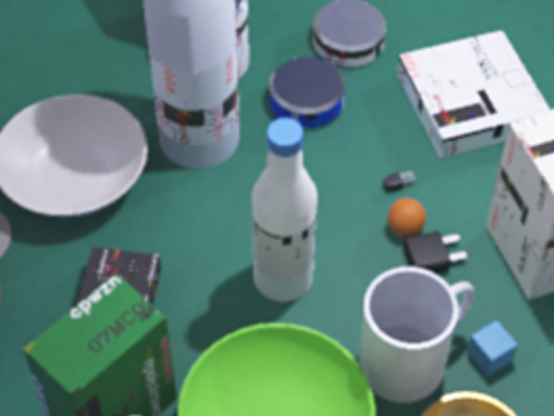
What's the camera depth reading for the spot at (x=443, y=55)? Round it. 136 cm.
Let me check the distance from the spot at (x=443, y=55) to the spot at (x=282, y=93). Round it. 19 cm.
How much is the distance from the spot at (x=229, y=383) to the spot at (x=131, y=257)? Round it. 17 cm.
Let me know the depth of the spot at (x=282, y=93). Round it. 133 cm.
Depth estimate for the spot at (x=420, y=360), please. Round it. 108 cm.
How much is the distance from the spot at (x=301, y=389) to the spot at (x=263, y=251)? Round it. 14 cm.
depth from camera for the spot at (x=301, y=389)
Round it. 115 cm.
